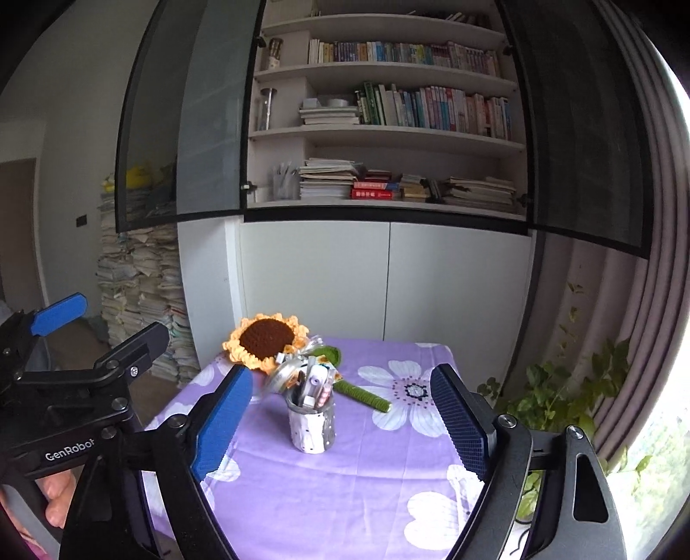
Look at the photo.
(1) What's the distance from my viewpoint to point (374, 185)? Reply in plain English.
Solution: Point (374, 185) is at a depth of 79.2 centimeters.
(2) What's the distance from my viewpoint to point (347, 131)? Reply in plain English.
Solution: Point (347, 131) is at a depth of 78.5 centimeters.
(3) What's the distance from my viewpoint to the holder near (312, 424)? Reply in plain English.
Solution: The holder near (312, 424) is at a depth of 33.0 centimeters.
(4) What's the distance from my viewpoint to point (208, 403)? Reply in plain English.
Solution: Point (208, 403) is at a depth of 8.4 centimeters.
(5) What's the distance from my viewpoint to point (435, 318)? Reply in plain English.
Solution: Point (435, 318) is at a depth of 88.1 centimeters.
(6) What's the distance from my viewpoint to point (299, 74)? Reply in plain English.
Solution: Point (299, 74) is at a depth of 73.3 centimeters.
